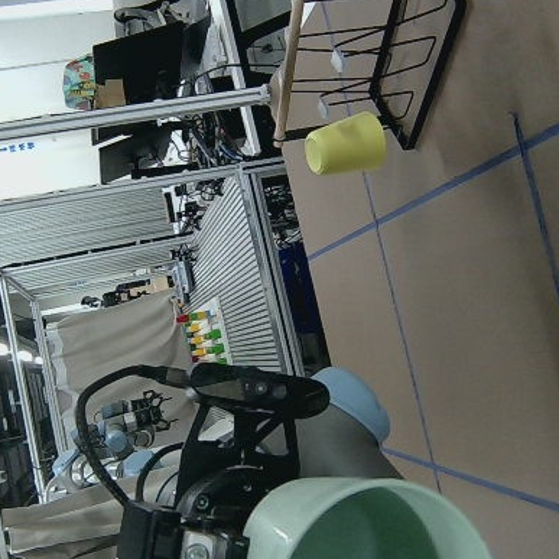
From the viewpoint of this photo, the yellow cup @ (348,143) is 32.9 inches away.
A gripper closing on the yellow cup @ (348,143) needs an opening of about 2.5 inches.
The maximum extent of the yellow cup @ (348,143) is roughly 4.0 inches.
